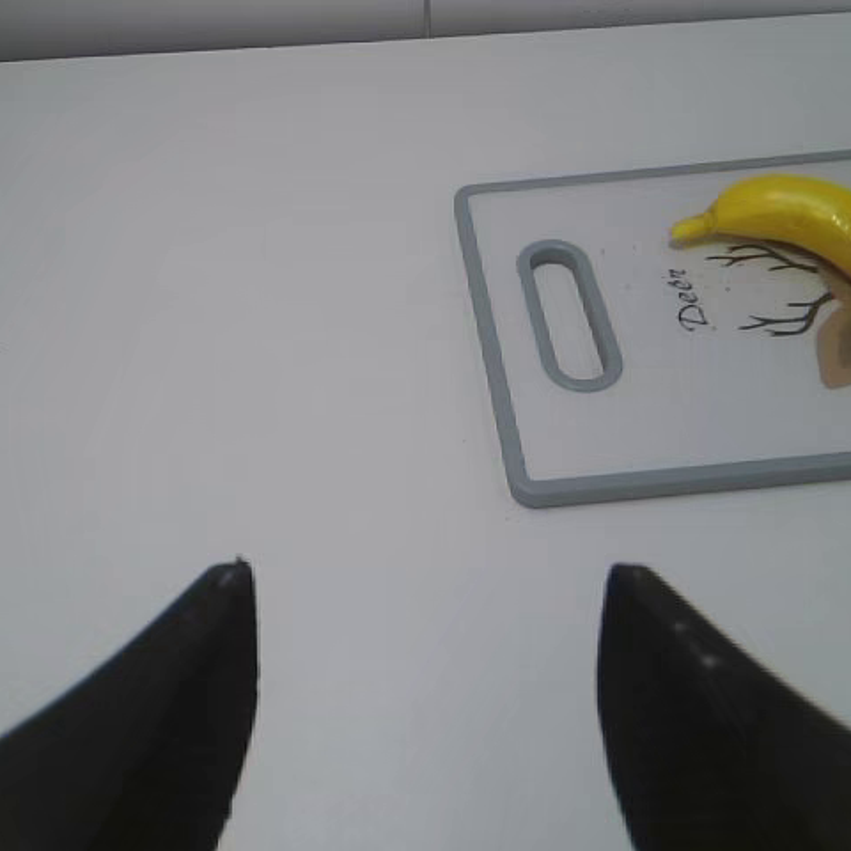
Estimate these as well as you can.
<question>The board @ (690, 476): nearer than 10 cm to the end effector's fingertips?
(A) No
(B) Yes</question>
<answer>(A)</answer>
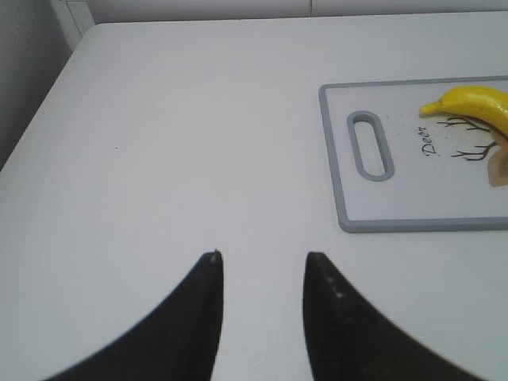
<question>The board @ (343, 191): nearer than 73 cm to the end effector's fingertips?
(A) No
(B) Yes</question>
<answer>(B)</answer>
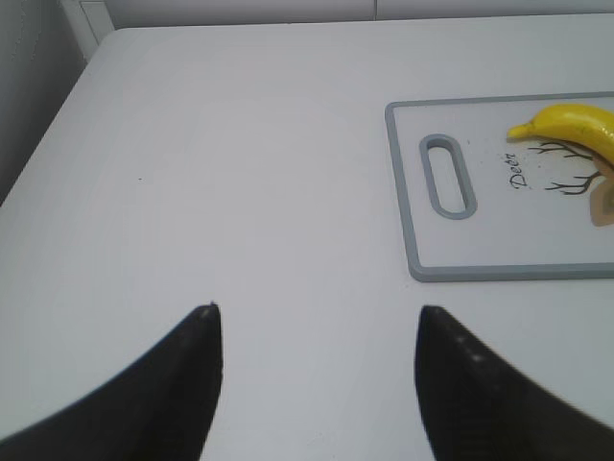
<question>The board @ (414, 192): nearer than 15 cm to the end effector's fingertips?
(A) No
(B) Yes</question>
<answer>(A)</answer>
